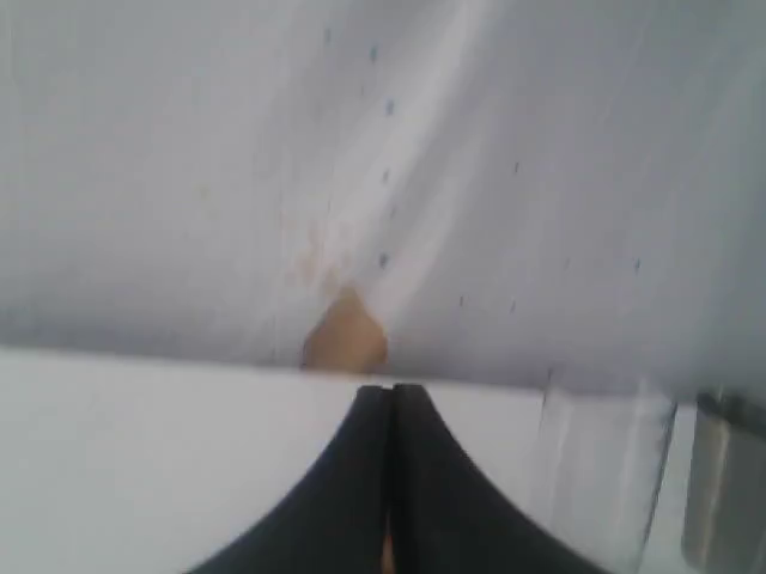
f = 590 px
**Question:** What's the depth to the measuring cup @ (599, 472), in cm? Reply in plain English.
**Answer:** Its depth is about 38.1 cm.

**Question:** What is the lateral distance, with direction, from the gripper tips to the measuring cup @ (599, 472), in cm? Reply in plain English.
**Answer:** I'd say 13.7 cm to the right.

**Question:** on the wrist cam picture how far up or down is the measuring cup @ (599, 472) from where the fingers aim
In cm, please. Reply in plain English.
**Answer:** Move 18.9 cm down.

